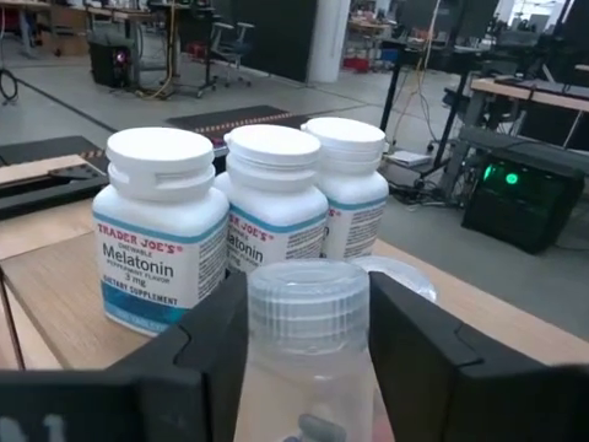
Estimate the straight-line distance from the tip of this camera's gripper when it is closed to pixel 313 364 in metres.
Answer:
0.019

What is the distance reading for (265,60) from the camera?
207.61 inches

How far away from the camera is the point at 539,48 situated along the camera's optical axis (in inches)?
99.18

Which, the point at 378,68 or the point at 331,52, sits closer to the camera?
the point at 331,52

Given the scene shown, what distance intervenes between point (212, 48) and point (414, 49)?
3.015m

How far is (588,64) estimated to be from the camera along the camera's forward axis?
8.075ft

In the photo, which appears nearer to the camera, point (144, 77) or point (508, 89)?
point (508, 89)

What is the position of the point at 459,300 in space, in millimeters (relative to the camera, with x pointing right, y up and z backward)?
(91, -44, -229)

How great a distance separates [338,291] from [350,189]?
0.335 ft

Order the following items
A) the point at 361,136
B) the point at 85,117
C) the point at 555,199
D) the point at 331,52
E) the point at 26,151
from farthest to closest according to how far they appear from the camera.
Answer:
the point at 331,52, the point at 85,117, the point at 26,151, the point at 555,199, the point at 361,136

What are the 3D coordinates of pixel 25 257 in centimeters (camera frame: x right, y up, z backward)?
(-14.7, -2.0, -20.5)

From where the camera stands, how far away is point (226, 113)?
12.926 ft

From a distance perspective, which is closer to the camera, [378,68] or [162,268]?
[162,268]

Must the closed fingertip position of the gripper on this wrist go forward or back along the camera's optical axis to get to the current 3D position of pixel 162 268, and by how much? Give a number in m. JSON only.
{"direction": "forward", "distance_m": 0.040}

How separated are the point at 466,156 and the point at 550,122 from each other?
119.4 centimetres

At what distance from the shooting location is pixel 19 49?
15.239ft

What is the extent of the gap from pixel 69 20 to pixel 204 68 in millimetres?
1719

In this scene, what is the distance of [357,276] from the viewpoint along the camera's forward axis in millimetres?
104

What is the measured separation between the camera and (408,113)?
408.4cm

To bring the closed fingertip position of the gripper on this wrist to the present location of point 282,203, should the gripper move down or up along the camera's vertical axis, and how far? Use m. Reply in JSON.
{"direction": "up", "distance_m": 0.026}

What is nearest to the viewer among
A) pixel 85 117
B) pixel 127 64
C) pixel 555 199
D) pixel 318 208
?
pixel 318 208

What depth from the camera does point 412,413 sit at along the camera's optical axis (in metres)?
0.074

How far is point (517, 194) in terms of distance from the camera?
240.9 centimetres

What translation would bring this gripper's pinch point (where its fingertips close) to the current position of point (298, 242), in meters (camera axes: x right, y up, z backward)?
(0.000, 0.010, -0.061)

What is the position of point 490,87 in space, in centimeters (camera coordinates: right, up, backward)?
(111.7, 76.4, -237.0)

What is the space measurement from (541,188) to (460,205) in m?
0.585

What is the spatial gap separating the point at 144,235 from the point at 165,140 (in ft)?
0.122
